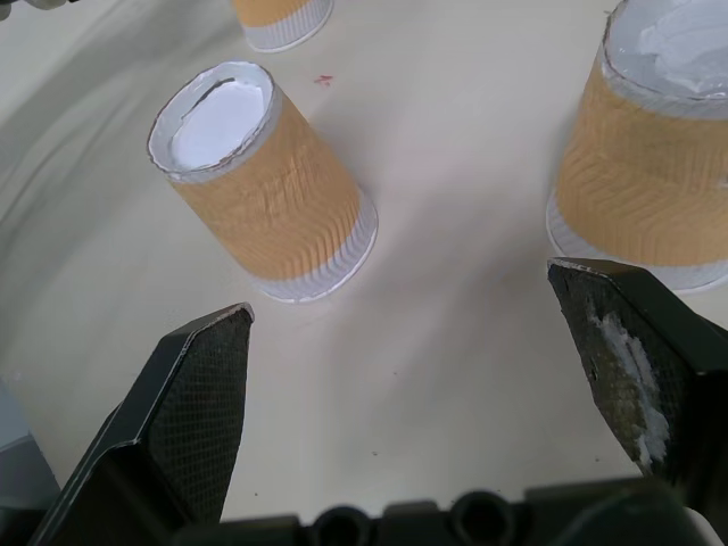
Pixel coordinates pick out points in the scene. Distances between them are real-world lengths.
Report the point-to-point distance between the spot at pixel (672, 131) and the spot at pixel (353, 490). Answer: They're about 14.9 centimetres apart.
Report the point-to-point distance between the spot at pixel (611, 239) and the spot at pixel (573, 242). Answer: They're about 1.8 centimetres apart.
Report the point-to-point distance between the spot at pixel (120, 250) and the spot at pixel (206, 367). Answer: They're about 21.4 centimetres apart.
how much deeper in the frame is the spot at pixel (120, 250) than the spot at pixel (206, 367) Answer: 18.0 centimetres more distance.
